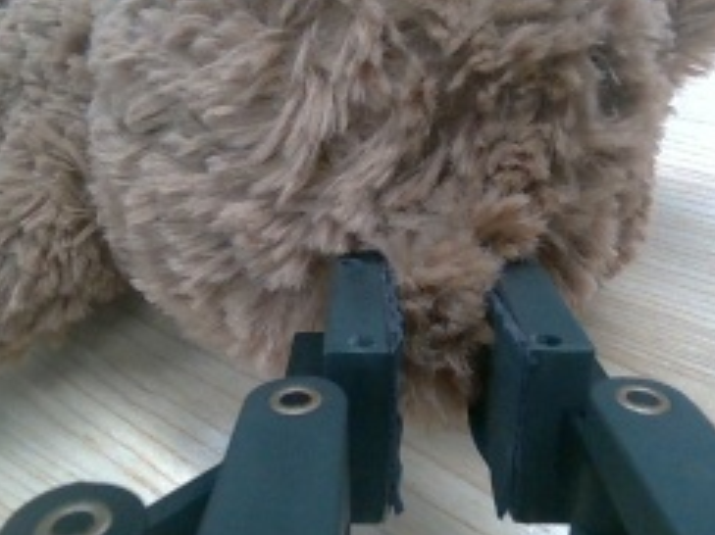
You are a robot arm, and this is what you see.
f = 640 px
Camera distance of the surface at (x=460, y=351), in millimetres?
approx. 91 millimetres
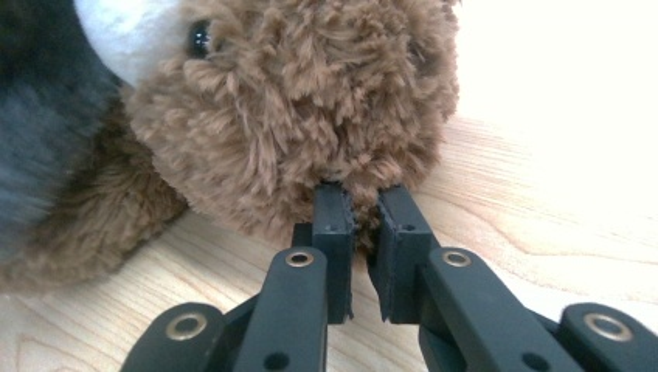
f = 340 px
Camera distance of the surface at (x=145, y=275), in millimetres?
approx. 154 millimetres
